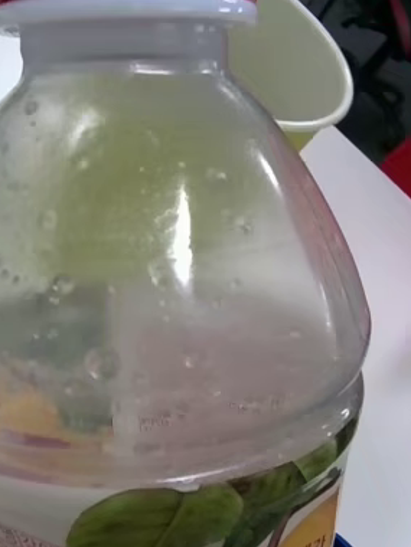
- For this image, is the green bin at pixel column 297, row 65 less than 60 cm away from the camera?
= Yes.
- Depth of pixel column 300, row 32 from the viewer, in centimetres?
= 44.7
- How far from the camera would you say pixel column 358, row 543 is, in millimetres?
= 453
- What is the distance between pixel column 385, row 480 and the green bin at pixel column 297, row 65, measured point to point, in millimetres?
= 357
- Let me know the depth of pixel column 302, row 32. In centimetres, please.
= 44.7
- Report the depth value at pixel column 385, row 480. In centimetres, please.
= 50.7
